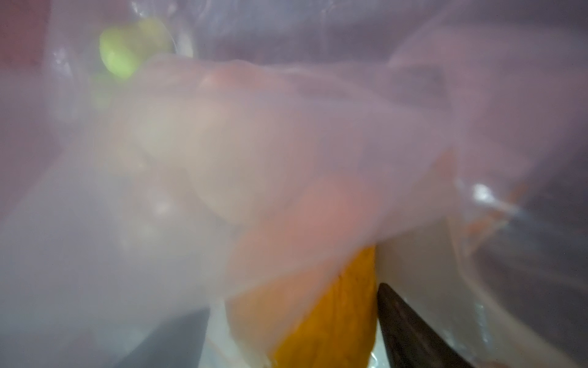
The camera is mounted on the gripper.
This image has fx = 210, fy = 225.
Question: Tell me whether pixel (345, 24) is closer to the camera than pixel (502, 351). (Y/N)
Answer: N

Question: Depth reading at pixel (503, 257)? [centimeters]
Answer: 8.2 centimeters

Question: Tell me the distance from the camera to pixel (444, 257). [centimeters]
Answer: 9.4 centimeters

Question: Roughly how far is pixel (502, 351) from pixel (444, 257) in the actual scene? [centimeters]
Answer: 3.6 centimeters

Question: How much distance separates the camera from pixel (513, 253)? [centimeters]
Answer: 8.0 centimeters

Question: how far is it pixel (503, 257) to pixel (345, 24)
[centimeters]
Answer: 13.1 centimeters

